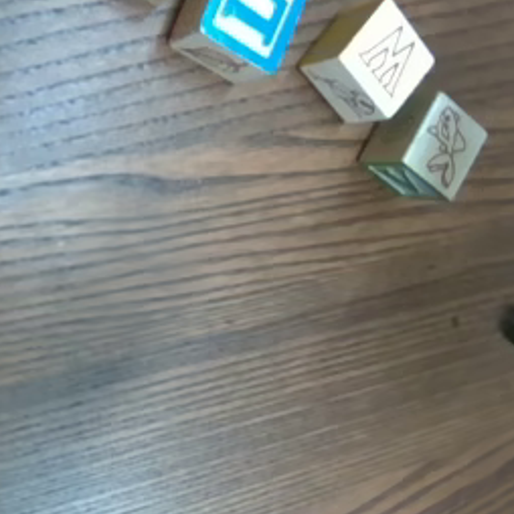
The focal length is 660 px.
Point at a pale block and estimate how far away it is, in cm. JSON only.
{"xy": [367, 61], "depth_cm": 22.6}
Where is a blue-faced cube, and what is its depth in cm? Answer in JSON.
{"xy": [241, 11], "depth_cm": 20.6}
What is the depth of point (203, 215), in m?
0.247
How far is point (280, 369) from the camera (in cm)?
27.6
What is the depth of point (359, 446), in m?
0.301
